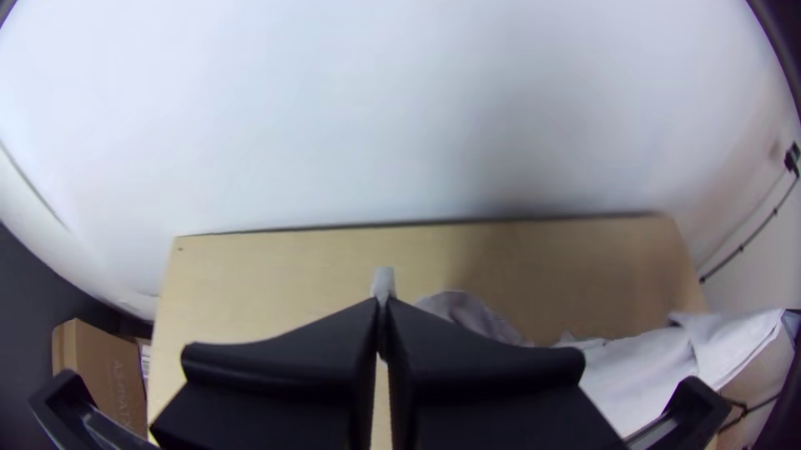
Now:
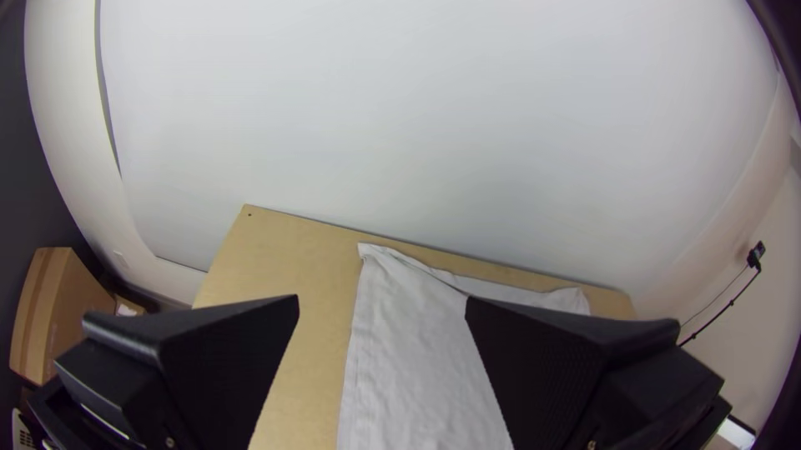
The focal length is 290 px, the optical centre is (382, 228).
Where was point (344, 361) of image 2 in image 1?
hidden
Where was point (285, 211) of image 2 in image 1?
[214, 232]
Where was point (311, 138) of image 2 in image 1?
[182, 153]
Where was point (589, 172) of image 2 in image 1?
[600, 71]
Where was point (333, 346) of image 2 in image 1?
hidden
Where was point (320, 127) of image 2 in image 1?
[182, 136]
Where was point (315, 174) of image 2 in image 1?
[214, 187]
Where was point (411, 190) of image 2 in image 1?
[333, 166]
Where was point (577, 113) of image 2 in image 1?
out of view
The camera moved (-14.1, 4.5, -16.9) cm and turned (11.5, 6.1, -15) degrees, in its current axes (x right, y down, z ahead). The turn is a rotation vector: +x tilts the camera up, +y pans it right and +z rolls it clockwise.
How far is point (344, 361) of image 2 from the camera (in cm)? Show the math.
Match in image 1: hidden, so can't triangulate
Estimated depth ≈ 40.9 cm
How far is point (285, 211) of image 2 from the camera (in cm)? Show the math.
Match in image 1: (214, 232)
Lens distortion: too large to triangulate
Estimated depth ≈ 58.1 cm
